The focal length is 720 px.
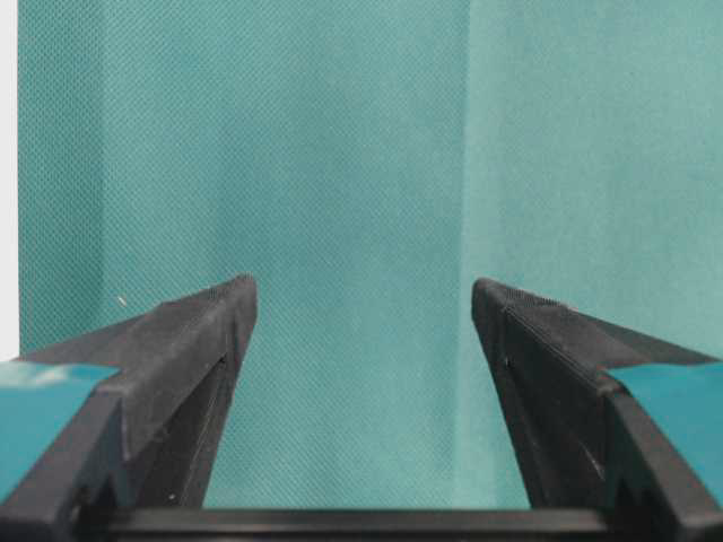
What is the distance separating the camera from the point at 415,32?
0.750 ft

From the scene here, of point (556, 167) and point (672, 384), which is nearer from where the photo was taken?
point (672, 384)

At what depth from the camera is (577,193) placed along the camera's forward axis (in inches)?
9.22

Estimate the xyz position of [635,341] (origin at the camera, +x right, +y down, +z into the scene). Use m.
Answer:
(0.045, 0.012, 0.112)

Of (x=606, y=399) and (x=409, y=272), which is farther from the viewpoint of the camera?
(x=409, y=272)

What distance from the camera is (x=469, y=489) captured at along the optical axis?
0.753ft

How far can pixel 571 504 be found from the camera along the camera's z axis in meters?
0.119

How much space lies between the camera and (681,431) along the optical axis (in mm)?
87

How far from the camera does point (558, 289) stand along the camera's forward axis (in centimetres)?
23.3

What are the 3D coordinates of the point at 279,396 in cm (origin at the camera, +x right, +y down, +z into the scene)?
(-2.2, 4.1, 22.4)

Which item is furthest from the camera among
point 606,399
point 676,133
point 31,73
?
point 676,133

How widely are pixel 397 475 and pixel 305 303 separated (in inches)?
2.44

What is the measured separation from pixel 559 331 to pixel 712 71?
16.6 centimetres

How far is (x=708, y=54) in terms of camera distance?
0.239 meters

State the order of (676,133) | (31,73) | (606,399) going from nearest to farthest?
1. (606,399)
2. (31,73)
3. (676,133)

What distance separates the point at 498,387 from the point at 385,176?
9.8 centimetres

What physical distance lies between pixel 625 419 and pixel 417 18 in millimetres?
171

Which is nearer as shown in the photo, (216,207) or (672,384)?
(672,384)

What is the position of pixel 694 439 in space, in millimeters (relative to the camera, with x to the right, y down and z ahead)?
(41, 21, 86)

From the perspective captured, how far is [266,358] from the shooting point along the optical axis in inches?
8.80

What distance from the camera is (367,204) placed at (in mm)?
227

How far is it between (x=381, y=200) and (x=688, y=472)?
157mm
